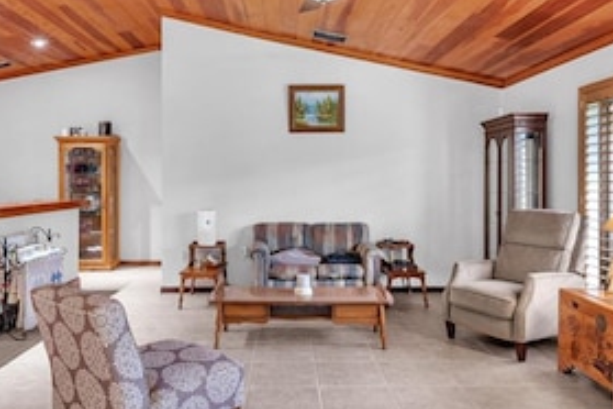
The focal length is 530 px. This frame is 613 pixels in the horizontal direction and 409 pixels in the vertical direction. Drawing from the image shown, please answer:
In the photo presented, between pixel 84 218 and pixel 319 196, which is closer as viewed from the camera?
pixel 319 196

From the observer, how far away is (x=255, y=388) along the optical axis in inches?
132

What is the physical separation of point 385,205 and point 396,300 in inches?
44.7

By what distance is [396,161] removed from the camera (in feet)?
20.6

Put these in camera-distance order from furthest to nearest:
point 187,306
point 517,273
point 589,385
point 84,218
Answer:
point 84,218 → point 187,306 → point 517,273 → point 589,385

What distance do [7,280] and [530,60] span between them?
205 inches

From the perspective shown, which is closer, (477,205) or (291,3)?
(291,3)

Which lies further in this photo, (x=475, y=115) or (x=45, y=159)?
(x=45, y=159)

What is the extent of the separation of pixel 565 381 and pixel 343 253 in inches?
104

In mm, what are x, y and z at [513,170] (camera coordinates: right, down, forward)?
(2097, -361, 5404)

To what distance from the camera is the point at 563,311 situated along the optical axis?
11.9ft

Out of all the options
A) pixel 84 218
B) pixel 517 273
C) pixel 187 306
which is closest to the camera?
pixel 517 273

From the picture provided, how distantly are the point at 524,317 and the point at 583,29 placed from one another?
7.49 feet

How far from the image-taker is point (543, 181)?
5.31 meters

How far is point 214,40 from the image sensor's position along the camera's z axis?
606cm

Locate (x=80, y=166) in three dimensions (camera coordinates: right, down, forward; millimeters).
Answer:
(-3255, -570, 7486)

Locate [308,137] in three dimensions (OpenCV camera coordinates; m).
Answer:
(0.02, -0.81, 6.23)

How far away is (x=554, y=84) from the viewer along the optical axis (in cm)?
506

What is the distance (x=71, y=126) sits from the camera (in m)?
7.77

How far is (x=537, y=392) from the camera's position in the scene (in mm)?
3343

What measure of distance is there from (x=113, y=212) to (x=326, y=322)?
424cm

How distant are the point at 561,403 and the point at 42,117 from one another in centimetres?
757

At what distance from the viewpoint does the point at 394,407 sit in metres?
3.10
